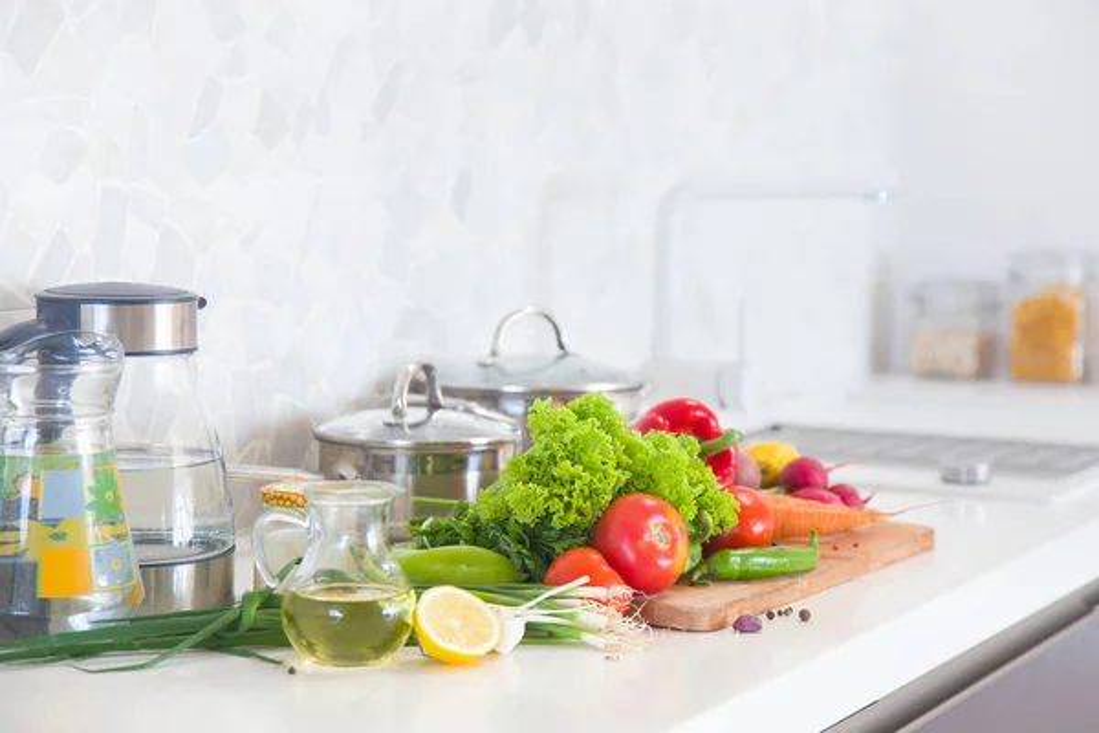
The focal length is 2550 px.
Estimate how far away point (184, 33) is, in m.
2.185
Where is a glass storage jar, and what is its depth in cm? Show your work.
Position in the image: (1048, 316)
Opposite edges: (1046, 380), (1050, 251)
Apparent span = sqrt((1050 - 1046)**2 + (380 - 251)**2) = 129 px
True span ~ 18.7 cm
Distance from the camera = focal length * true span / apparent span = 2550 * 18.7 / 129 = 369.7 cm
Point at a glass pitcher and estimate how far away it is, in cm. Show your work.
Position in the image: (343, 576)
Opposite edges: (328, 482), (356, 666)
Apparent span = sqrt((356 - 328)**2 + (666 - 482)**2) = 186 px
True span ~ 12.9 cm
Distance from the camera = focal length * true span / apparent span = 2550 * 12.9 / 186 = 176.9 cm
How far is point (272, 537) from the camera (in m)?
1.948
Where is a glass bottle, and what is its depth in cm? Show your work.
Position in the image: (160, 440)
Opposite edges: (123, 283), (204, 605)
Apparent span = sqrt((204 - 123)**2 + (605 - 283)**2) = 332 px
True span ~ 24.9 cm
Distance from the camera = focal length * true span / apparent span = 2550 * 24.9 / 332 = 191.2 cm
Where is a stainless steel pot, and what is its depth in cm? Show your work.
Position in the image: (537, 376)
Opposite edges: (440, 369), (649, 385)
Apparent span = sqrt((649 - 440)**2 + (385 - 369)**2) = 210 px
True span ~ 19.5 cm
Distance from the camera = focal length * true span / apparent span = 2550 * 19.5 / 210 = 236.8 cm
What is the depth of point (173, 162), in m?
2.180
